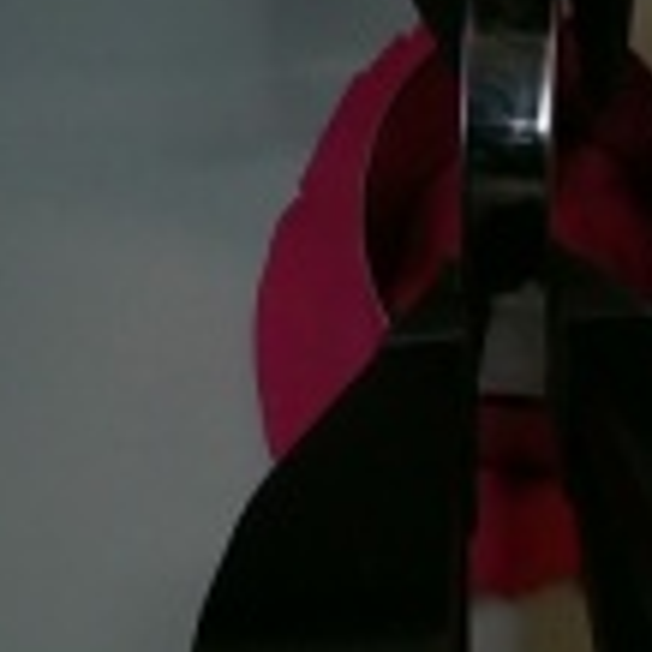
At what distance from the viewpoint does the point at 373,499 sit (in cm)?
9.0

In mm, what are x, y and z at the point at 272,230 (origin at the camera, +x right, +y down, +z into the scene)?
(-9, -13, 173)

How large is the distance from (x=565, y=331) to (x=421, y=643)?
0.05 metres

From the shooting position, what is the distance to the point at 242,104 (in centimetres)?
18.5

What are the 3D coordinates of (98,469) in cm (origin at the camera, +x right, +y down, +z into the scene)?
(-3.8, 1.8, 17.4)

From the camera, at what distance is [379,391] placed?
110mm

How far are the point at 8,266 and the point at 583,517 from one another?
115mm

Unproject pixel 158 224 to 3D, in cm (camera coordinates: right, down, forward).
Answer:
(-3.0, -1.5, 18.2)

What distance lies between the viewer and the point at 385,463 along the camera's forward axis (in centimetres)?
9.6

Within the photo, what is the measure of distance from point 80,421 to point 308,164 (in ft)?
0.17

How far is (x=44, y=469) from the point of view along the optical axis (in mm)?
175

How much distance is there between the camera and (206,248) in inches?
7.06

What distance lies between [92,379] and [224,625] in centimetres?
10.7

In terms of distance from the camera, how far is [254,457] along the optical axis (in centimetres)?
16.8

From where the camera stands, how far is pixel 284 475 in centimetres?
9.5

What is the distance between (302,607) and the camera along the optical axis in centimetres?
7.7

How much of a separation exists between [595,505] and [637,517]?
26 millimetres
